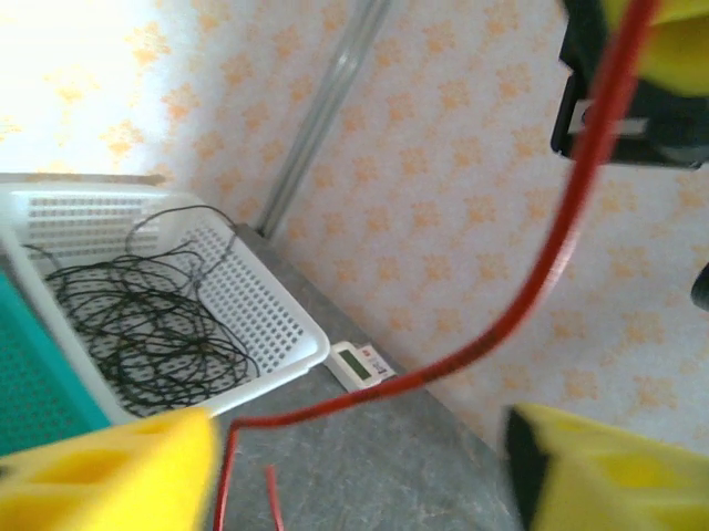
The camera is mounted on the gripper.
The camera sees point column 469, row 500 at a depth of 582 mm.
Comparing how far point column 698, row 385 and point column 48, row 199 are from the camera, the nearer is point column 48, row 199.
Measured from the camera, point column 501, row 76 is 648 mm away.
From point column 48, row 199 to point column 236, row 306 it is 255 mm.
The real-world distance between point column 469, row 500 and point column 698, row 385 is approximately 345 mm.
